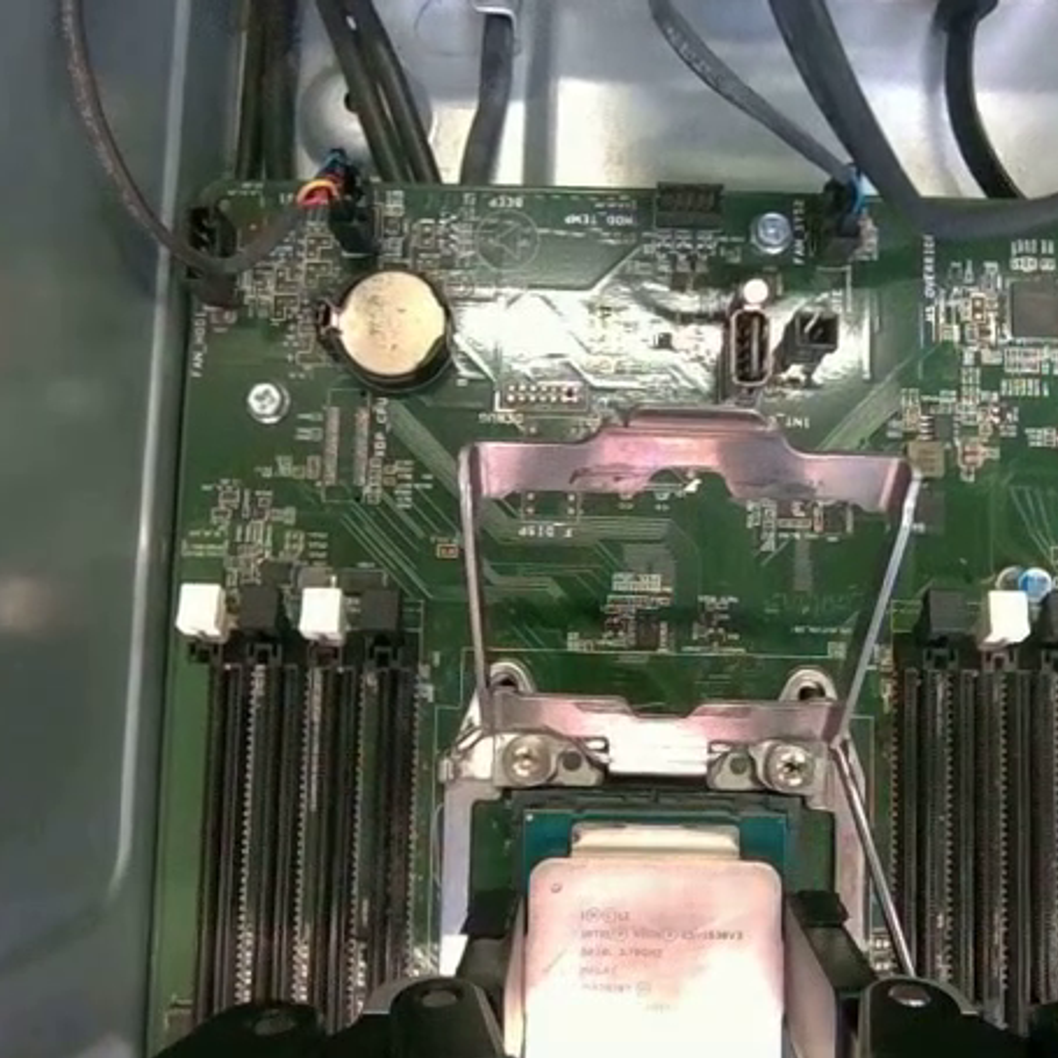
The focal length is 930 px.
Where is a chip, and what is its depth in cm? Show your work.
Location: (1035, 301)
Opposite edges: (1039, 280), (1039, 338)
Size in the image = 338 − 280 = 58 px
Real size ≈ 1.1 cm
Depth = focal length × real size / size in the image = 930 × 1.1 / 58 = 17.6 cm
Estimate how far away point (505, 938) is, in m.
0.133
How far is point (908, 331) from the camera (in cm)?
17.5
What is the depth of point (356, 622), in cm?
15.6
